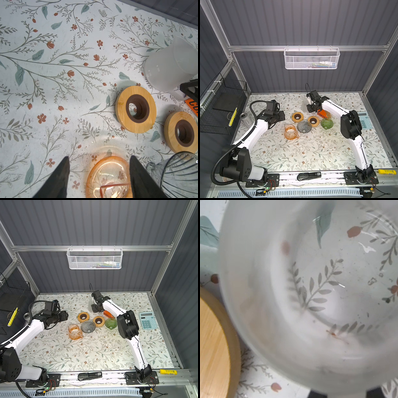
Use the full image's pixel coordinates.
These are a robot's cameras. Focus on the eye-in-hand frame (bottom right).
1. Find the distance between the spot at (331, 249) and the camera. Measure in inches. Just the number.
5.8
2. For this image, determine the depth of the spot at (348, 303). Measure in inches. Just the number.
5.8
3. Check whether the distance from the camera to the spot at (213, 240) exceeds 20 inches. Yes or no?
no
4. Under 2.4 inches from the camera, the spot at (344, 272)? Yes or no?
no
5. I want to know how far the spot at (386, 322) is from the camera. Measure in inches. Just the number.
5.6
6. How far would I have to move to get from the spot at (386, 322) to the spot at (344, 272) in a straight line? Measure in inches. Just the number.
1.7
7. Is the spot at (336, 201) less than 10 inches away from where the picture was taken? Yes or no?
yes
